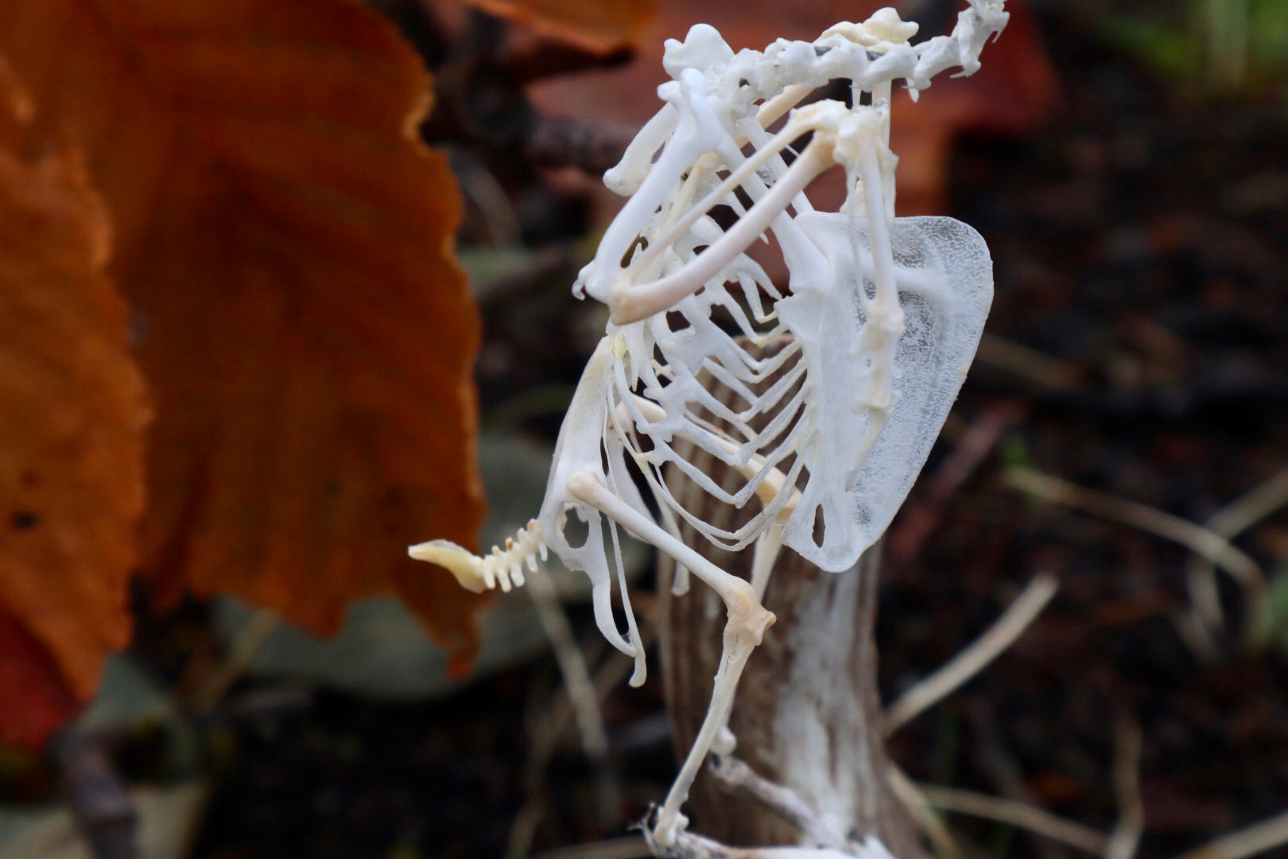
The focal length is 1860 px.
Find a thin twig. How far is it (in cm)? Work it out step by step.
Location: (1142, 522)
Endpoints: (1009, 470), (1264, 578)
Apparent size = sqrt((1264 - 1009)^2 + (578 - 470)^2) = 277 px
Actual size: about 3.3 cm
Depth = focal length * actual size / apparent size = 1860 * 3.3 / 277 = 22.2 cm
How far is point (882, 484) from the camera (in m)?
0.105
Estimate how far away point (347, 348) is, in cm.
14.9
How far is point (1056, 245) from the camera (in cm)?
27.3
